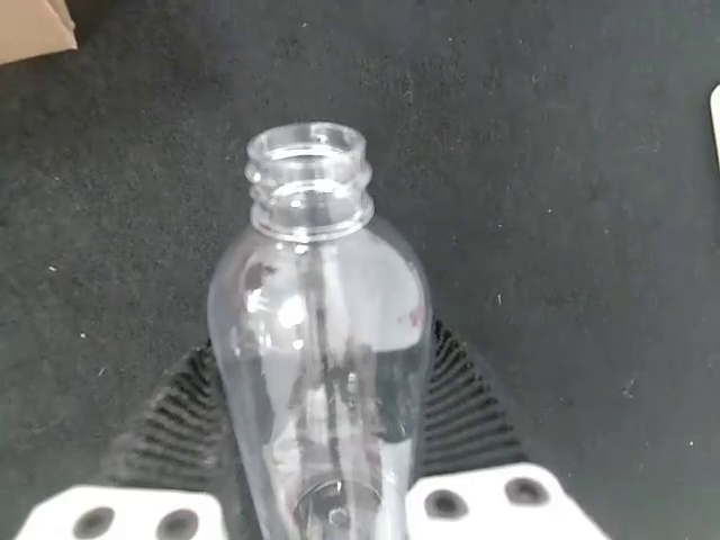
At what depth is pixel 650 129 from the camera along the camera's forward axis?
0.198 metres

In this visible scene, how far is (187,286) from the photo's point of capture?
0.157 meters

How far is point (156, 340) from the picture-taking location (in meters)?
0.157

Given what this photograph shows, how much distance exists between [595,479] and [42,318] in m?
0.207

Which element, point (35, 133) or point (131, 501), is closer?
point (131, 501)

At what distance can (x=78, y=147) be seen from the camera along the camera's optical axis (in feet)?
0.479

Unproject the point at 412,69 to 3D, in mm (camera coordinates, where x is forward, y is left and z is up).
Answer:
(170, -19, 64)

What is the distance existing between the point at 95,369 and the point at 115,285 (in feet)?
0.085

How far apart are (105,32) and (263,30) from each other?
1.75 inches

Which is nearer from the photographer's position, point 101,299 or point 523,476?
point 523,476

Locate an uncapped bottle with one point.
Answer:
[320, 281]

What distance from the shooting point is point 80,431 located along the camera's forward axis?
153 mm

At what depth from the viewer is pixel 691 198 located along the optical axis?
205mm

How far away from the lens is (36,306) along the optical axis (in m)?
0.147

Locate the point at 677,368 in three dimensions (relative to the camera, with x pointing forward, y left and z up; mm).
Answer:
(211, -133, -43)

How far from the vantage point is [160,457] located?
0.087 metres

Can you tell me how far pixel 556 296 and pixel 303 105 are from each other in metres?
0.116

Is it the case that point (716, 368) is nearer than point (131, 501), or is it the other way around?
point (131, 501)
